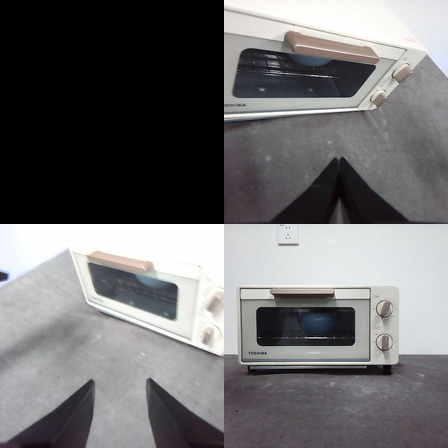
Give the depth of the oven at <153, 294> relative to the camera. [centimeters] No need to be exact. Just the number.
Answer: 41
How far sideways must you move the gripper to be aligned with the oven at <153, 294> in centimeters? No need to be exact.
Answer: 7 right
